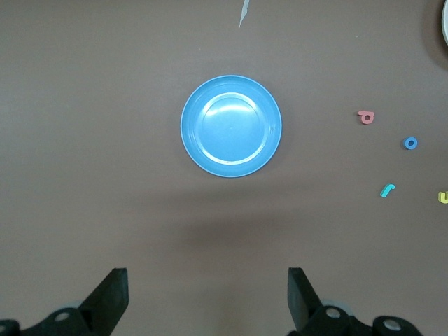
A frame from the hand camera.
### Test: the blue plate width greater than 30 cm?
no

